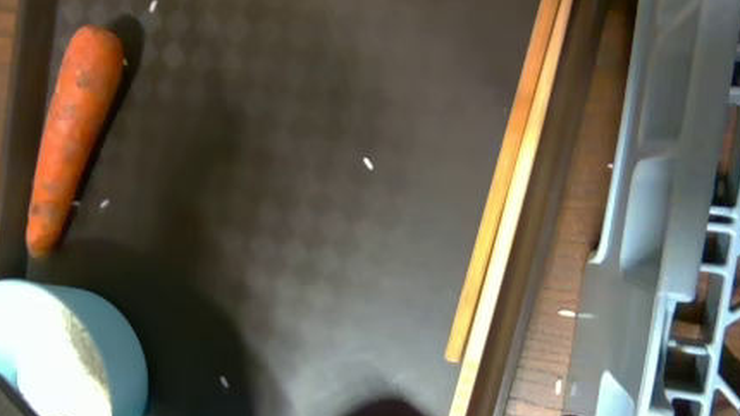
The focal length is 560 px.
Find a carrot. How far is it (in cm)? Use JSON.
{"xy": [88, 81], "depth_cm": 28.6}
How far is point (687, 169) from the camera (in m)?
0.143
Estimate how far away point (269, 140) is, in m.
0.282
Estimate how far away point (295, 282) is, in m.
0.284
